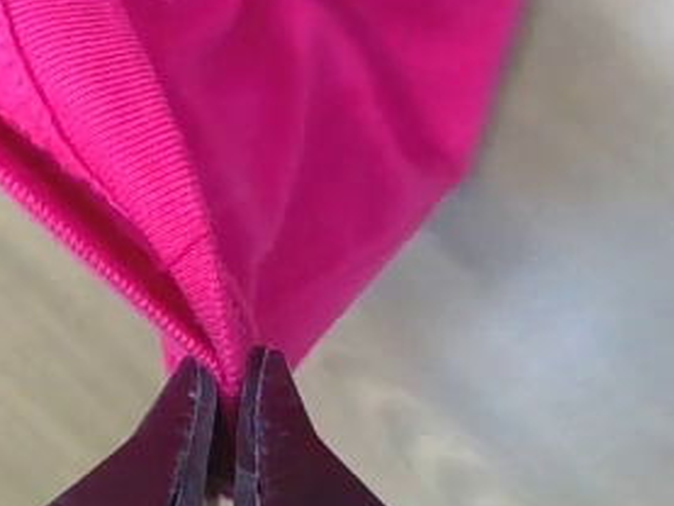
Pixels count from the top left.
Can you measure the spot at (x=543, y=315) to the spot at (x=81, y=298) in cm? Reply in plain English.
Roughly 12.8 centimetres.
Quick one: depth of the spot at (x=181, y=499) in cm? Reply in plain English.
Maybe 8.7 centimetres.
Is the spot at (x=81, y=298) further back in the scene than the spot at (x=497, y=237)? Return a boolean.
true
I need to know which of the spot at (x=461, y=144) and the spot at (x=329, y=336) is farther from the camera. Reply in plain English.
It's the spot at (x=329, y=336).
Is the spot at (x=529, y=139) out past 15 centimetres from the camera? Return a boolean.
true
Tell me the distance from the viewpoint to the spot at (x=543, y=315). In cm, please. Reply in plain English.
The spot at (x=543, y=315) sits about 23.8 centimetres away.
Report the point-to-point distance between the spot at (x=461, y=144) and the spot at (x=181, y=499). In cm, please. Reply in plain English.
About 14.6 centimetres.
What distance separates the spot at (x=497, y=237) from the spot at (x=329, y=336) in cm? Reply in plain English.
Straight line: 5.2 centimetres.
